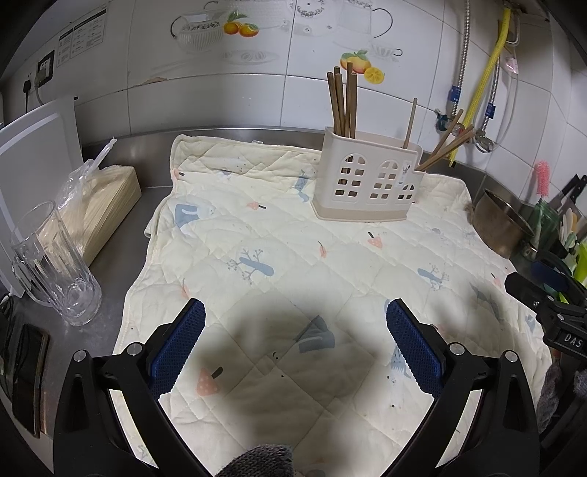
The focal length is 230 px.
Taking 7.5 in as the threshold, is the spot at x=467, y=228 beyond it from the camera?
yes
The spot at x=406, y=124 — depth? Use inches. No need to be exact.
That's 17 in.
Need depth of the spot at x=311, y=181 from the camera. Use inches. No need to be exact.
I'd say 17 in.
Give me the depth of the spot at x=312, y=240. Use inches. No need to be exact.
Estimated at 13 in.
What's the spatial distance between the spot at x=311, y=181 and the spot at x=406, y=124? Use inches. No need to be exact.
About 11 in apart.
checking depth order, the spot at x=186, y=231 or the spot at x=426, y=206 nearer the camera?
Pretty sure it's the spot at x=186, y=231.
